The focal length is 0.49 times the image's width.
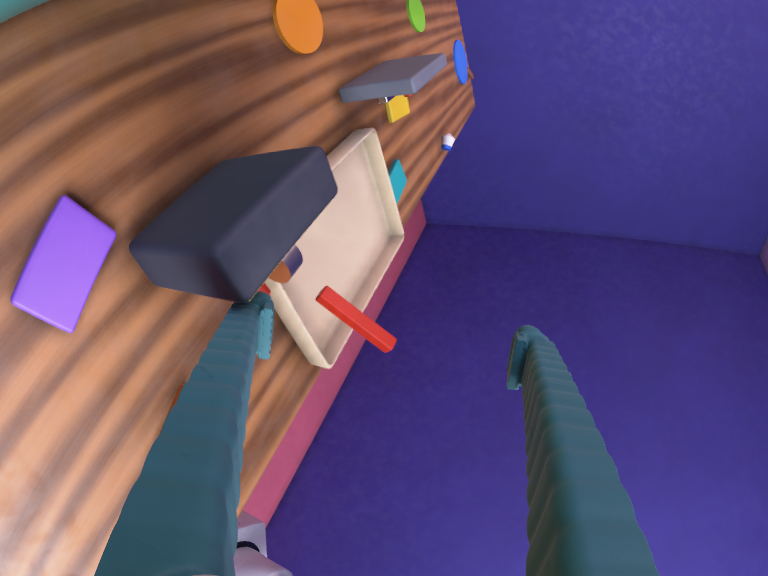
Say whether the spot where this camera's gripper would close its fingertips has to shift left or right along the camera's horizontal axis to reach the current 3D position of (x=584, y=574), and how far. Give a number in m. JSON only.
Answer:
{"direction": "right", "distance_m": 0.031}

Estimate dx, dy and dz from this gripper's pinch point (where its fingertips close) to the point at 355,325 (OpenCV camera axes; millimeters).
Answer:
(-31, -8, 23)

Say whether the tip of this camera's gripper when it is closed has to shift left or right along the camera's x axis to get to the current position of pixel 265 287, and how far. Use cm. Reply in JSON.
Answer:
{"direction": "left", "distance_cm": 12.4}

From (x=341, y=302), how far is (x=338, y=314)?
0.011 metres

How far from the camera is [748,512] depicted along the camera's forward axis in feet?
2.958

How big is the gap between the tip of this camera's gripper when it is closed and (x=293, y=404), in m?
0.272

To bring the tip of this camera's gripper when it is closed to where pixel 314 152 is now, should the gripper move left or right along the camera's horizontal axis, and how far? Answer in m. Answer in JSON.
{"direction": "left", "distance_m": 0.062}

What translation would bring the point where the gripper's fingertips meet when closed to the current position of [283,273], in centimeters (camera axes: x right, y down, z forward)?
(-8.9, -5.2, 0.2)

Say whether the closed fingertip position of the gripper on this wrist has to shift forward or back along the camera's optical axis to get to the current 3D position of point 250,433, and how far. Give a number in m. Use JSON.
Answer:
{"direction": "forward", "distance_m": 0.128}

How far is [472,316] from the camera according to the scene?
2.187 m

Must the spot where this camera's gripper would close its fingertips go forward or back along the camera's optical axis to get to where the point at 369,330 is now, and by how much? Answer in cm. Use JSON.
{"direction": "forward", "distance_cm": 2.3}

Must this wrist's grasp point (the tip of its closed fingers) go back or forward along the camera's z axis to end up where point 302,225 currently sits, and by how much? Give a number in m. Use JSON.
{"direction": "back", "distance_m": 0.022}

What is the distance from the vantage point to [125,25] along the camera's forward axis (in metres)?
0.217

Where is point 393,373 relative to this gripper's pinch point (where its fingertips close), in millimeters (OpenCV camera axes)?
(45, 426, 1737)

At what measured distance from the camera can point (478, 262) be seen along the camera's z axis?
2.507 m

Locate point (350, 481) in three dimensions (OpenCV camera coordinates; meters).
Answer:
(-0.158, 0.914, 1.633)

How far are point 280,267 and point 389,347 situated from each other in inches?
4.55

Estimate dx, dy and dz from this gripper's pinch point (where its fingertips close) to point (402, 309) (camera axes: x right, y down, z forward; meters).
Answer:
(0.109, 0.094, 2.069)

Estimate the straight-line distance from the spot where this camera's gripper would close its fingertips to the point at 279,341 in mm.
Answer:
220
